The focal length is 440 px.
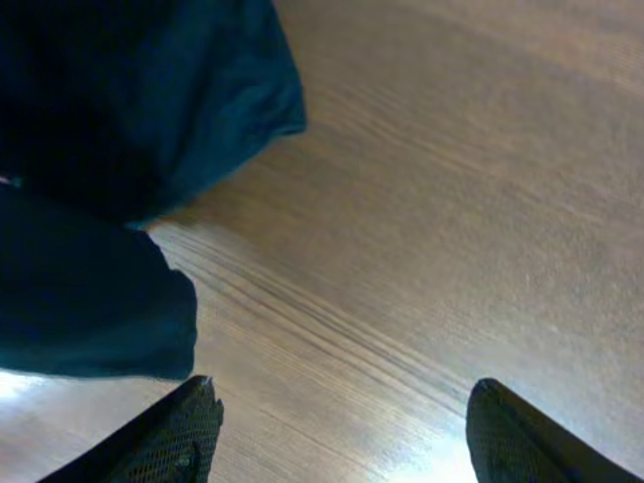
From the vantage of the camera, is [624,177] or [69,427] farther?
[69,427]

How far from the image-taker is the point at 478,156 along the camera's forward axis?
323mm

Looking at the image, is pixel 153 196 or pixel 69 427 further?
pixel 69 427

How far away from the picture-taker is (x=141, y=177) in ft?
1.18

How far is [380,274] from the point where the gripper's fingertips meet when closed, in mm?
247

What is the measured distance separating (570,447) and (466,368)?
0.930ft

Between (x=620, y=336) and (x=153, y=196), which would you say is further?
(x=153, y=196)

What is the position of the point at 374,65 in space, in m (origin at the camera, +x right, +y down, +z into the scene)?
(0.042, -0.138, 0.337)

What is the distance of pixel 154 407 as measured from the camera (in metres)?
0.08

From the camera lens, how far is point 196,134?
353mm

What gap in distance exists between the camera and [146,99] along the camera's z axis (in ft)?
1.16

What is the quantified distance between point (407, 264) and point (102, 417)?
294mm

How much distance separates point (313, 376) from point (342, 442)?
0.06m

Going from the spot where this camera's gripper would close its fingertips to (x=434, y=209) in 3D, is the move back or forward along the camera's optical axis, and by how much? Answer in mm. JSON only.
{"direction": "forward", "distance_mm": 235}

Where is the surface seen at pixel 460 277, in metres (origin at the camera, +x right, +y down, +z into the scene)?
(0.106, 0.027, 0.326)

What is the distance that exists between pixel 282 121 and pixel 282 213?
7.4 centimetres

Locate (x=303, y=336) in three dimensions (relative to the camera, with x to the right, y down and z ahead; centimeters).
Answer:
(-1.4, 7.6, 35.0)

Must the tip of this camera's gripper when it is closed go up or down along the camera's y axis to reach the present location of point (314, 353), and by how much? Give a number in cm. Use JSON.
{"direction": "down", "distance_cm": 5.5}

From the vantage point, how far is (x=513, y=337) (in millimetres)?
320

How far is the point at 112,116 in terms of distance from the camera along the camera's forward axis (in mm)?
357

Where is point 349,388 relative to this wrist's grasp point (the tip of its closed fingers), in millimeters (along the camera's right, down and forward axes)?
(18, 82, 249)

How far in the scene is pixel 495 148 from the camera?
1.052 ft

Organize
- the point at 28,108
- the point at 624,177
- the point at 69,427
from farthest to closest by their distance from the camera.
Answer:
1. the point at 69,427
2. the point at 28,108
3. the point at 624,177

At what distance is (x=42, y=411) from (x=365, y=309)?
305 mm

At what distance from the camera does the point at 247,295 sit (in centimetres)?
35.8

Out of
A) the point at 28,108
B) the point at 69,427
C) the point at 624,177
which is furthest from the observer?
the point at 69,427

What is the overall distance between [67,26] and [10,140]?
3.98 inches
